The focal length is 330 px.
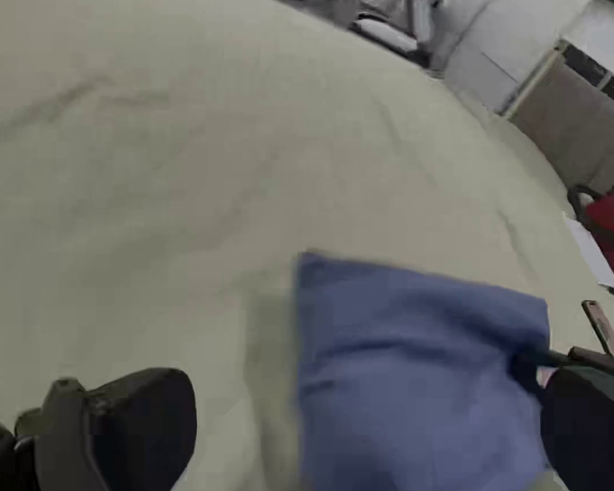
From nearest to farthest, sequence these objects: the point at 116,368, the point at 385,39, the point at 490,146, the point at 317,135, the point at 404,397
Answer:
the point at 116,368, the point at 404,397, the point at 317,135, the point at 490,146, the point at 385,39

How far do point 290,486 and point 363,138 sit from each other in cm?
38.6

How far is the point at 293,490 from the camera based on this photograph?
0.14 meters

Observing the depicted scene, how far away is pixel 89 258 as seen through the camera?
0.567ft

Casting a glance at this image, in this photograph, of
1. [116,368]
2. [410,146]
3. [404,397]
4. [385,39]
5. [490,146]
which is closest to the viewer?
[116,368]

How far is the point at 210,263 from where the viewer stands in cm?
20.9

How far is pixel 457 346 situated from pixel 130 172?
0.28 m

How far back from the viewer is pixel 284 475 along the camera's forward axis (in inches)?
5.62

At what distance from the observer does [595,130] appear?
28.21 inches

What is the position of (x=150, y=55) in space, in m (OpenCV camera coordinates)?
(-0.206, -0.226, 0.336)

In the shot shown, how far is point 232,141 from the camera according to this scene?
0.29 meters

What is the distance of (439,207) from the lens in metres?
0.38

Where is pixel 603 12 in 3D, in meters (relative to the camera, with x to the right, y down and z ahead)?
(6.254, -5.110, 3.702)

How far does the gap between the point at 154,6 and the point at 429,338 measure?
0.64 meters

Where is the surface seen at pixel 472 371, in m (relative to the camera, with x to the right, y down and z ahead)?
(0.123, 0.102, 0.219)

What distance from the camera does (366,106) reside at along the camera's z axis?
486mm

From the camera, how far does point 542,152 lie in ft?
3.07

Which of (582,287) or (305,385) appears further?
(582,287)

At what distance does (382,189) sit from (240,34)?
0.39 metres

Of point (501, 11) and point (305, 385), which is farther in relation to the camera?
point (501, 11)

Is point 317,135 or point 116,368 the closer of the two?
point 116,368

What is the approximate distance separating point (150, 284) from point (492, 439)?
0.25 meters

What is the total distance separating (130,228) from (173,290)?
53 mm
